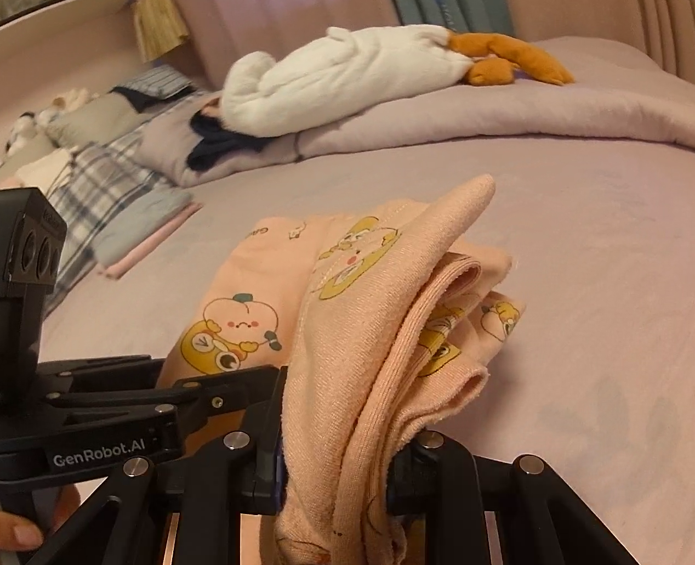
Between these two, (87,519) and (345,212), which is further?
(345,212)

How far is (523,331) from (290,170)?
1.868 feet

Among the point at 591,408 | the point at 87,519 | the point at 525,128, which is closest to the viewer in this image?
the point at 87,519

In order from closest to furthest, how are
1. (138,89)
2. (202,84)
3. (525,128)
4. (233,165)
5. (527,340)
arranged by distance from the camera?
(527,340)
(525,128)
(233,165)
(138,89)
(202,84)

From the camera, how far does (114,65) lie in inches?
43.59

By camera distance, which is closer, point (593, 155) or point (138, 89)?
point (593, 155)

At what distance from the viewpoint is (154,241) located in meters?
0.607

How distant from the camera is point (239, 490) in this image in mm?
63

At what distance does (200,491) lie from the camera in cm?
5.7

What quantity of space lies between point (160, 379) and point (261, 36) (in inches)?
61.61

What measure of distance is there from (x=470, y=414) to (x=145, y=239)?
0.657m

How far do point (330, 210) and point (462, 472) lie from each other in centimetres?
42.7

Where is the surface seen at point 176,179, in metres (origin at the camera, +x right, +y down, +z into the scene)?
(-0.487, -0.303, 0.861)

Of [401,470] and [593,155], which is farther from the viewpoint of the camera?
[593,155]

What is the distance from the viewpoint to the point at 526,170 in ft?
1.281

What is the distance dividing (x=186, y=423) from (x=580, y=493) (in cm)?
20.0

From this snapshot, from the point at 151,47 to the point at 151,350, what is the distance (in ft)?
5.385

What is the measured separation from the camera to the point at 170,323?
1.246 feet

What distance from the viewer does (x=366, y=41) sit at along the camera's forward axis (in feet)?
1.778

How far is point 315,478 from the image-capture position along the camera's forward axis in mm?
68

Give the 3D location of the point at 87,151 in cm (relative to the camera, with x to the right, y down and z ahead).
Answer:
(-79.5, -42.0, 77.1)

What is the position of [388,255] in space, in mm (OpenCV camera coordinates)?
(11, -7, 91)

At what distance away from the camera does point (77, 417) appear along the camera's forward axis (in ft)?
0.260
